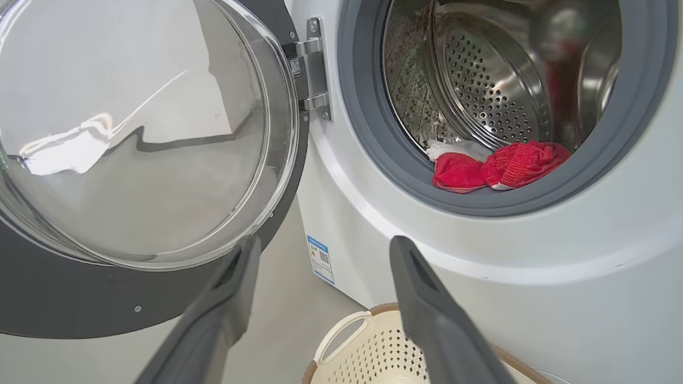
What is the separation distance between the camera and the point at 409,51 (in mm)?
716

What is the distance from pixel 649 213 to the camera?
0.29 m

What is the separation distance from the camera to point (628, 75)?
0.867 feet

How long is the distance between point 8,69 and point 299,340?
1.912 feet

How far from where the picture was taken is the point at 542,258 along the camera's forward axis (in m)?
0.37

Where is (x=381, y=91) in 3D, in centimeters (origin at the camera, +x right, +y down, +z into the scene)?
(5.9, -15.4, 52.4)

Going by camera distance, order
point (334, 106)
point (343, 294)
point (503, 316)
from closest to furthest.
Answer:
point (503, 316)
point (334, 106)
point (343, 294)

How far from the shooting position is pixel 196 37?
1.183ft

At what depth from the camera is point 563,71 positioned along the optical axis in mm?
610

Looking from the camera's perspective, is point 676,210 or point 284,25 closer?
point 676,210

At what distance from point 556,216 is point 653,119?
0.12 m

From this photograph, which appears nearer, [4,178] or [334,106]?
[4,178]

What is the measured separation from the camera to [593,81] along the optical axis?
0.57 m

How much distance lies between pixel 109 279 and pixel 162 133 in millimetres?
166

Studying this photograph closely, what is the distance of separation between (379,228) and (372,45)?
10.48 inches

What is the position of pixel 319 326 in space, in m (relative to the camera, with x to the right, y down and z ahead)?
(-0.046, 0.279, 0.656)

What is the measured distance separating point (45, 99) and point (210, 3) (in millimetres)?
195

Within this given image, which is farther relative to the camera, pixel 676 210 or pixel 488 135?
pixel 488 135

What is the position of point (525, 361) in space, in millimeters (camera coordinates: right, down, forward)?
(238, 220, 421)

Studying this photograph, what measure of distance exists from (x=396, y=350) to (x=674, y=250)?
0.39 m

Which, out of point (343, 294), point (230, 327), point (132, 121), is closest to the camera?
point (230, 327)

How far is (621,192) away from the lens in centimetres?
29.9

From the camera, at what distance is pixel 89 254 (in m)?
0.30
